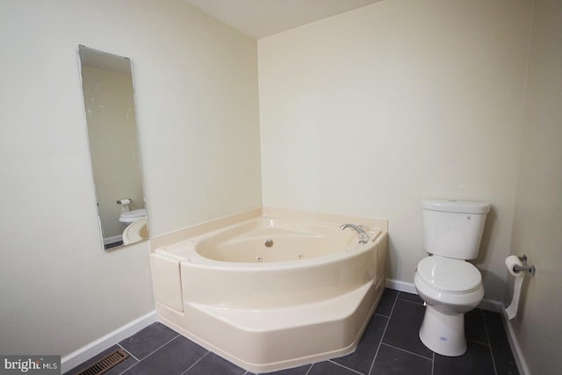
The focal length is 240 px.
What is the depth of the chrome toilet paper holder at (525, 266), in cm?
126.0
